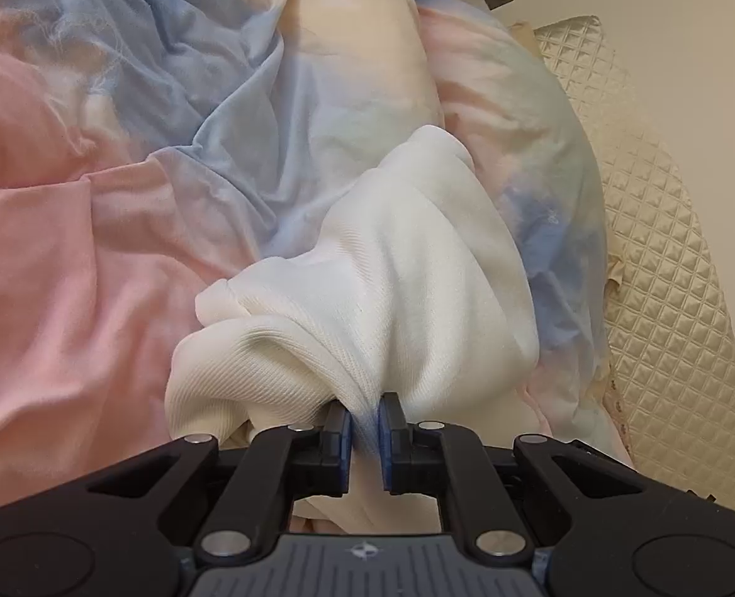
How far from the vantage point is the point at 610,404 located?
1080mm

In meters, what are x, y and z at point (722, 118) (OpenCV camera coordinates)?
(1.062, -0.533, 1.027)

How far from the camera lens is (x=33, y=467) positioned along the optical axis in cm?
13.6

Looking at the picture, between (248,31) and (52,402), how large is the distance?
40.1 centimetres

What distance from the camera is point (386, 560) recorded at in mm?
58

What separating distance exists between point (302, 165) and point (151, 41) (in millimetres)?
172

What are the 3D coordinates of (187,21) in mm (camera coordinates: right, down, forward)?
(-148, -227, 315)

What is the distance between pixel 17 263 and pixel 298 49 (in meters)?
0.394

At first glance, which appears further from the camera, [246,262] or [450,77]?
[450,77]

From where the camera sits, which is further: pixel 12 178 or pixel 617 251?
pixel 617 251

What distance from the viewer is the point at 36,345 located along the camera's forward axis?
6.14 inches

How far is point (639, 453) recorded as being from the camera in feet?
3.534

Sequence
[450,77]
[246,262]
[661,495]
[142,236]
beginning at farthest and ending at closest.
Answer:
[450,77] → [246,262] → [142,236] → [661,495]

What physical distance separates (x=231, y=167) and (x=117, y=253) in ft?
0.419

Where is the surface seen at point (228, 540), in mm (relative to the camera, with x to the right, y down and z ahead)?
(-20, 36, 61)

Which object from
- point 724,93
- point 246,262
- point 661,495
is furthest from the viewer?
point 724,93

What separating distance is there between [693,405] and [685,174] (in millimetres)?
654

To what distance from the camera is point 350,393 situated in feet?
0.446

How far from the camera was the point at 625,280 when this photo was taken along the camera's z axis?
111.4 centimetres

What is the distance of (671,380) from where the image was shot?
3.459 ft

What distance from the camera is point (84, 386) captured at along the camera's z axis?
0.161 meters

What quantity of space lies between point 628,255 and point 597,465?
1227mm

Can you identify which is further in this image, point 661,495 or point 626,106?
point 626,106
